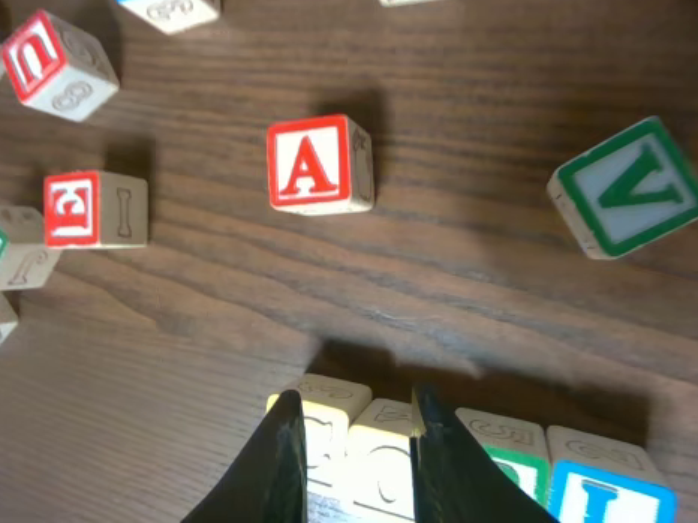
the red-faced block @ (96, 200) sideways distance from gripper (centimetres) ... 9.8 left
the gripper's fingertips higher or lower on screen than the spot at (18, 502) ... higher
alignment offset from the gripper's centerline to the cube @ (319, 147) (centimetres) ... 0.8 left / 3.5 up
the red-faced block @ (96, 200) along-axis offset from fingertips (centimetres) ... 11.1
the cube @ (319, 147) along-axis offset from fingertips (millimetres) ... 89
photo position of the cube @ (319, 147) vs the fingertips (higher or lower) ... higher
